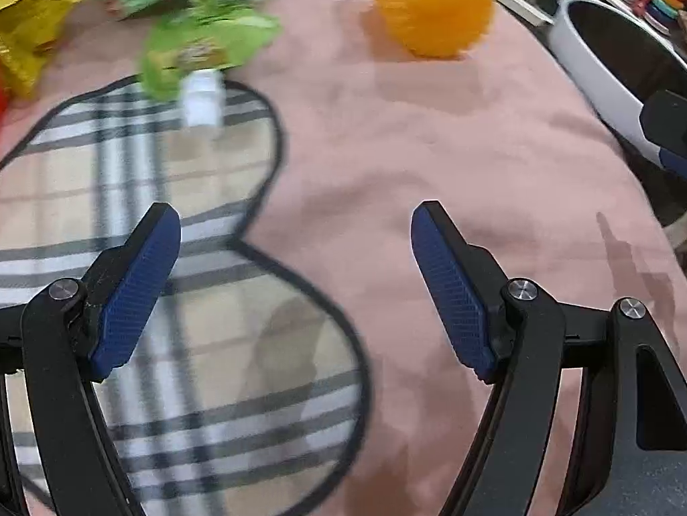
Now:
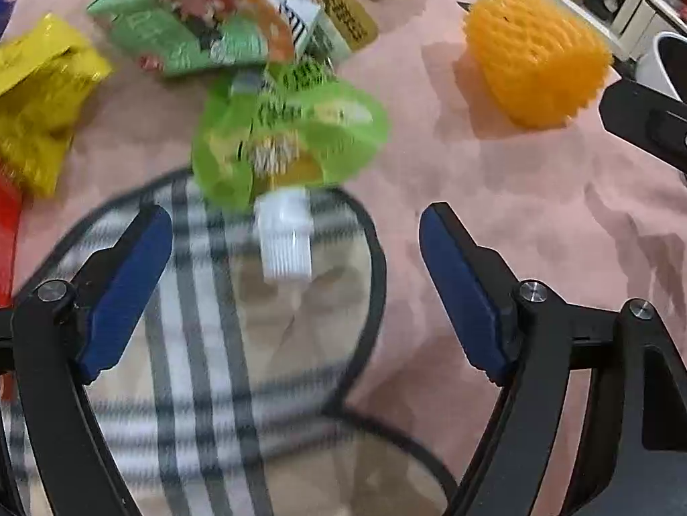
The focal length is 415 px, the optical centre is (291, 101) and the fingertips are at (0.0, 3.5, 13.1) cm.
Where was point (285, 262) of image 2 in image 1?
[198, 115]
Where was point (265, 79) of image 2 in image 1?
[192, 3]
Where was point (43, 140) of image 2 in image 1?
[28, 55]
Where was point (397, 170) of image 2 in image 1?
[302, 81]
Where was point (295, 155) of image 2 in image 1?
[210, 48]
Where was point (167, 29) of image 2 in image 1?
out of view
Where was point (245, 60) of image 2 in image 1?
out of view
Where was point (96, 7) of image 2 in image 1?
out of view
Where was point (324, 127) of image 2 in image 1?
[232, 26]
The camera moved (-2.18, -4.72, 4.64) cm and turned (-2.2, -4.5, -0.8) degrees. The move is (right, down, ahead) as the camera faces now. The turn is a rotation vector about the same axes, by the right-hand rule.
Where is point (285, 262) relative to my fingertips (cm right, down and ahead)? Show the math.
In image 1: (198, 115)
Lens distortion: small
Corrected for the turn = (198, 115) rotated by (2.2, 4.5, 0.8) degrees = (232, 98)
Disparity in y = 98 - 262 = -164 px
Pixels from centre = 98 - 101 = -3 px
Depth = (focal length * move down - pixels from centre * move ahead) / disparity = (415 * (-4.72) - (-3) * 4.64) / (-164) = (-1958.8 - (-13.92)) / (-164) = -1944.88 / (-164) = 11.9 cm
Right of the camera: about -0.2 cm
Down from the camera: about 4.8 cm
Offset = (right, down, depth) - fingertips = (-0.2, 4.8, 11.9) - (0.0, 3.5, 13.1) = (-0.2, 1.3, -1.2) cm
Is that point where the fingertips would close? maybe
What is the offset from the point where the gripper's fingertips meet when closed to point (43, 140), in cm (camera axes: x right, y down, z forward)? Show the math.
In image 1: (28, 55)
Lens distortion: too large to triangulate
Depth: about 13.9 cm
Right of the camera: about -9.5 cm
Down from the camera: about 1.5 cm
Offset = (right, down, depth) - fingertips = (-9.5, 1.5, 13.9) - (0.0, 3.5, 13.1) = (-9.5, -2.0, 0.8) cm
Is that point where the fingertips would close? no
